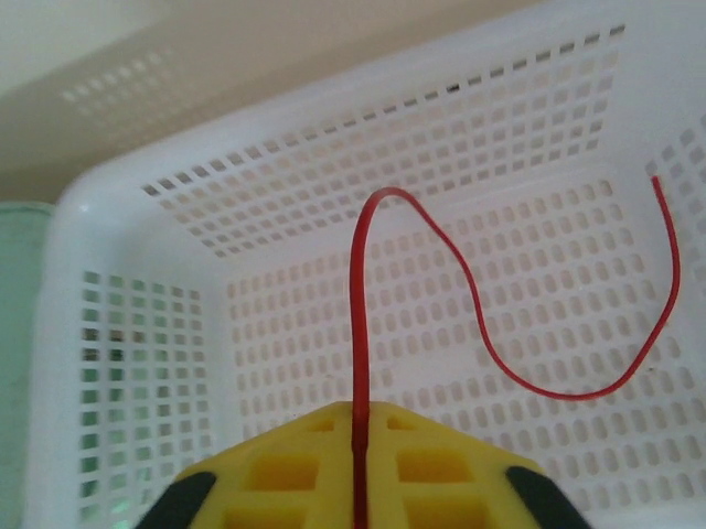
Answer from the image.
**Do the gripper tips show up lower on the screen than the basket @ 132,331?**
Yes.

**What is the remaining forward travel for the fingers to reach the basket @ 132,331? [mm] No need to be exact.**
130 millimetres.

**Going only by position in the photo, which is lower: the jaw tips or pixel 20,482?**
Pixel 20,482.

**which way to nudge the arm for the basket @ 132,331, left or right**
Left.

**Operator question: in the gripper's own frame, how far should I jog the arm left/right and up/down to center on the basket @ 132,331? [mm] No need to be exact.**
Left 126 millimetres; down 66 millimetres.

